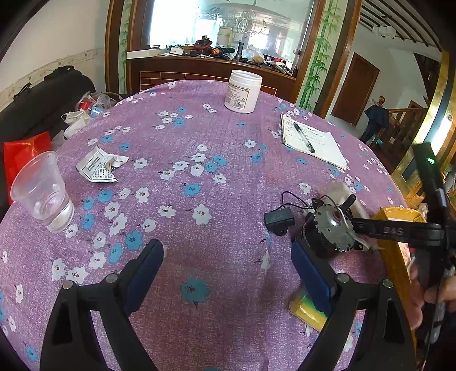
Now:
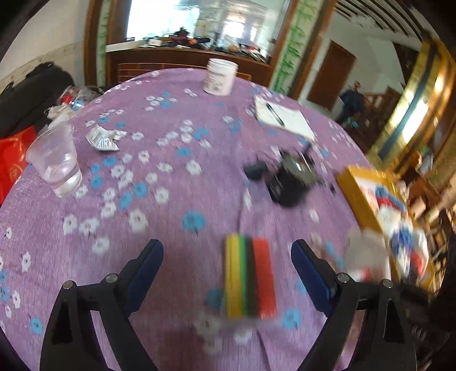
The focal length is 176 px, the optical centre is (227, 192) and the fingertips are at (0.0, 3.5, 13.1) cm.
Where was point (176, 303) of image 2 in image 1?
out of view
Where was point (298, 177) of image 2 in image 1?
[332, 239]
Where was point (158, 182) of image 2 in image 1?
[155, 232]
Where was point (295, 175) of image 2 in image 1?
[328, 236]
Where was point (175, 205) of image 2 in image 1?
[173, 265]
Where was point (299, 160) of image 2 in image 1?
[335, 214]
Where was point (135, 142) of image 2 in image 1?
[137, 172]
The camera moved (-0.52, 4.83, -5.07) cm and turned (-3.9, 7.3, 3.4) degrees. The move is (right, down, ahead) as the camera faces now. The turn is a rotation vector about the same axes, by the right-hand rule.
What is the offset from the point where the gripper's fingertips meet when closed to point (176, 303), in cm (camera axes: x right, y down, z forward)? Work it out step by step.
Match in image 1: out of view, so can't triangulate
Estimated depth ≈ 13.0 cm
Right of the camera ≈ -4.6 cm
Down from the camera ≈ 9.9 cm
From the fingertips = (right, down, depth) - fingertips = (-4.6, 9.9, 13.0) - (0.0, 3.5, 13.1) = (-4.6, 6.4, -0.1) cm
If I closed now, would that point be between the fingertips? no
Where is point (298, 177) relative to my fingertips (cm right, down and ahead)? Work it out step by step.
Match in image 1: (332, 239)
Lens distortion: too large to triangulate
Estimated depth ≈ 20.2 cm
Right of the camera ≈ 8.7 cm
Down from the camera ≈ -1.8 cm
From the fingertips = (right, down, depth) - fingertips = (8.7, -1.8, 20.2) - (0.0, 3.5, 13.1) = (8.7, -5.3, 7.1) cm
If I closed now, would that point be between the fingertips? no
